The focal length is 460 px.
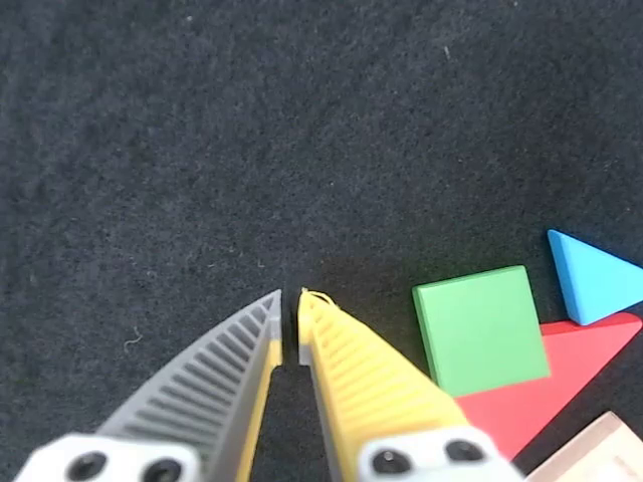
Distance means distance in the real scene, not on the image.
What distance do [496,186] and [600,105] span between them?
4.0 cm

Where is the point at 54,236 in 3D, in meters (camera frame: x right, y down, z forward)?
(-0.075, 0.000, 0.134)

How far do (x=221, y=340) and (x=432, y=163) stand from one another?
0.272 feet

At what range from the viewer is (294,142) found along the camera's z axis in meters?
0.135

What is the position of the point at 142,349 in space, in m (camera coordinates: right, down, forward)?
(-0.053, 0.036, 0.145)

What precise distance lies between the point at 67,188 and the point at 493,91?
0.128 meters

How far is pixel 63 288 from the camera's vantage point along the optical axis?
0.451ft

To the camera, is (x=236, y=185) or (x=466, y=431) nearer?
(x=466, y=431)

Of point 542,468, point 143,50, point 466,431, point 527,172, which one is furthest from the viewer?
point 542,468

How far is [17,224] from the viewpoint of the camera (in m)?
0.132

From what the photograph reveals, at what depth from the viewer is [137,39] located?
0.405 ft

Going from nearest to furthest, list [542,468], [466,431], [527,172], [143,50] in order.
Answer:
[466,431] → [143,50] → [527,172] → [542,468]

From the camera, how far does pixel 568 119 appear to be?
0.143m

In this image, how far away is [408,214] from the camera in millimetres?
145

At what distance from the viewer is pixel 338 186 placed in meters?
0.140

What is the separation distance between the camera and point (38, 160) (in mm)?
129

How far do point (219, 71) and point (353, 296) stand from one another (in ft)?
0.261

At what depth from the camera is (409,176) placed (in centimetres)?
14.2

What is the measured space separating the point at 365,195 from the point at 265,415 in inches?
3.22

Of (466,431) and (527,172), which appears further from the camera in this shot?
(527,172)

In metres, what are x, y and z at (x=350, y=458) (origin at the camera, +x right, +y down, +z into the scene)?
(0.006, 0.036, 0.075)

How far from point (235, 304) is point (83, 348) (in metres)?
0.049
